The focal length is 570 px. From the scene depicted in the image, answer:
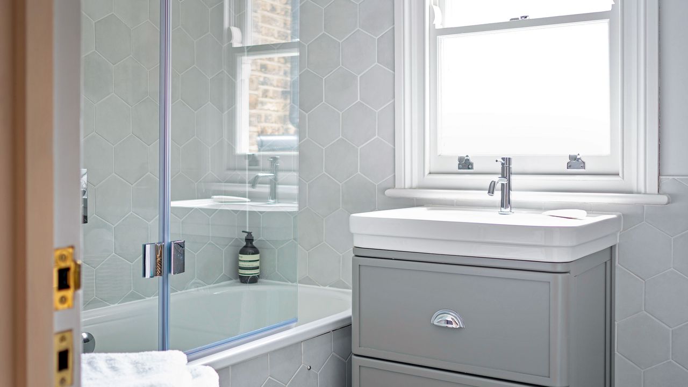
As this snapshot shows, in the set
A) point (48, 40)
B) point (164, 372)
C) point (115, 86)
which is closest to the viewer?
point (48, 40)

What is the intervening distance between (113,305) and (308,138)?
1.16 meters

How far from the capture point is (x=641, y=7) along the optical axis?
1.70m

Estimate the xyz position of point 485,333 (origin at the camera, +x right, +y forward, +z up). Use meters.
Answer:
(0.35, 1.43, -0.35)

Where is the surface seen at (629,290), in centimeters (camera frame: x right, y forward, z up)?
(87, 173, -29)

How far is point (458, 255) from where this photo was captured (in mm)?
1469

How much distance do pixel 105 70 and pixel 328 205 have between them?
3.68 feet

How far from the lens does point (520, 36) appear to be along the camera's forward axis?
1979 millimetres

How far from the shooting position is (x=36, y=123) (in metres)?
0.46

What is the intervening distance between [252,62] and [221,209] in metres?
0.43

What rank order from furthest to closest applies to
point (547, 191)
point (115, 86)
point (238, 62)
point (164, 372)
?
1. point (547, 191)
2. point (238, 62)
3. point (115, 86)
4. point (164, 372)

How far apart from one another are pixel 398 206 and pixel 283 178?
22.1 inches

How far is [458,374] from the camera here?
1.47m

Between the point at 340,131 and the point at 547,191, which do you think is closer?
the point at 547,191

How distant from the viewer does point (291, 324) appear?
5.65 feet

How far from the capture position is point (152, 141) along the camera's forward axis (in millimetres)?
1387

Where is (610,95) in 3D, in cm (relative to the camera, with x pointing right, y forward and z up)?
(84, 181, 31)

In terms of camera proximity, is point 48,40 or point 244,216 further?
point 244,216

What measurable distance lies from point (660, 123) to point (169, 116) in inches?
54.9

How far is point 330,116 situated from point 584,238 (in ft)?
3.80

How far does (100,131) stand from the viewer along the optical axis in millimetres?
1312

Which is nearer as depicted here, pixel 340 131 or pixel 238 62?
pixel 238 62

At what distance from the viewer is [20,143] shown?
459mm
